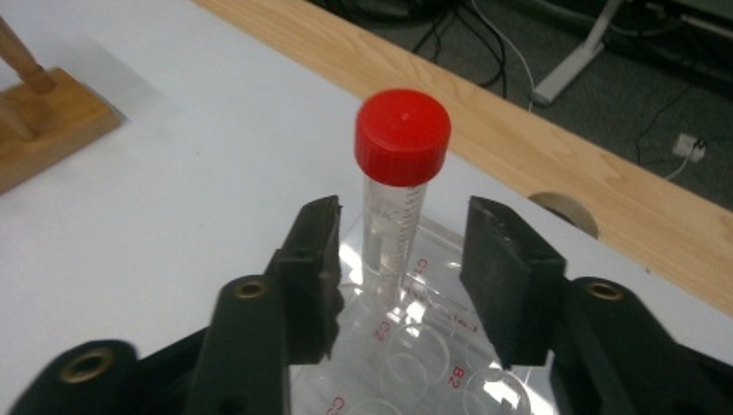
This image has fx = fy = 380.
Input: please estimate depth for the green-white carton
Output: not visible
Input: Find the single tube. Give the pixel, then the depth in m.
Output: [400, 185], 0.084 meters
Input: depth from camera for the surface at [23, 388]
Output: 0.163 meters
